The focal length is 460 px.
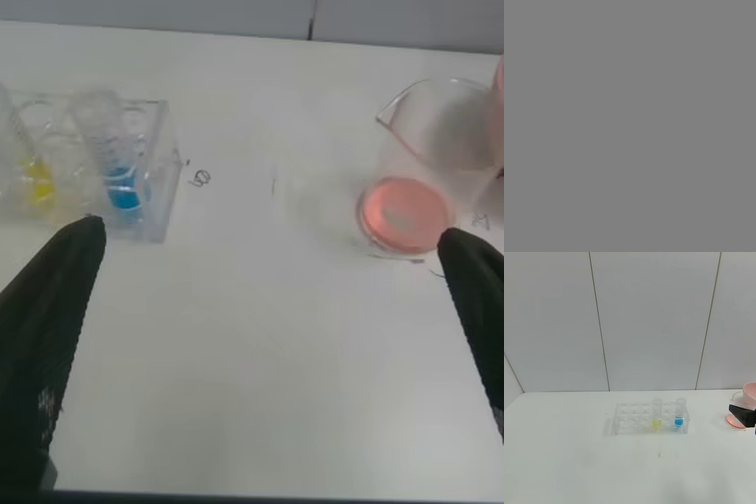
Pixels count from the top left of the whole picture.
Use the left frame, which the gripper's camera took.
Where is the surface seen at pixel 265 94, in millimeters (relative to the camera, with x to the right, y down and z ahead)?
(12, -152, 441)

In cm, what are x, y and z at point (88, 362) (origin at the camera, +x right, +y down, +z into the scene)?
(-11.5, 7.7, 31.4)

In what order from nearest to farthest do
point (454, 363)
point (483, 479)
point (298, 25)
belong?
1. point (483, 479)
2. point (454, 363)
3. point (298, 25)

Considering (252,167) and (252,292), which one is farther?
(252,167)

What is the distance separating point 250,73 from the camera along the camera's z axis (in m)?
0.456

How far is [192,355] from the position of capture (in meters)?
0.317

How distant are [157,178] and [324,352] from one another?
188 millimetres

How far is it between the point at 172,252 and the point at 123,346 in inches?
3.21

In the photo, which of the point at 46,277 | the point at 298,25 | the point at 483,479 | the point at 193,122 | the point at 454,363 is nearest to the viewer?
the point at 46,277

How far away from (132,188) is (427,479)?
0.272 metres

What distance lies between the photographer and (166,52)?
1.544ft

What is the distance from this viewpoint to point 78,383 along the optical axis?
0.307 metres

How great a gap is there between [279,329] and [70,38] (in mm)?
388

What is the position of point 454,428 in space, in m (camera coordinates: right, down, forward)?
(0.131, 0.115, 0.297)

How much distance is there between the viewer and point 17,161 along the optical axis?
321 mm

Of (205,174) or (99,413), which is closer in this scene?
(99,413)

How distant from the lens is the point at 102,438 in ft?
0.952

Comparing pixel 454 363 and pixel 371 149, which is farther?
pixel 371 149

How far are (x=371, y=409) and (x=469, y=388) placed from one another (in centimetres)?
6.9

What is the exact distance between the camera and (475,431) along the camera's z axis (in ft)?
0.972

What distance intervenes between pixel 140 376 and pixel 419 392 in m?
0.189

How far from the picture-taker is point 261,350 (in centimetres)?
32.0

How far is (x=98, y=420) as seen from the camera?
0.295m
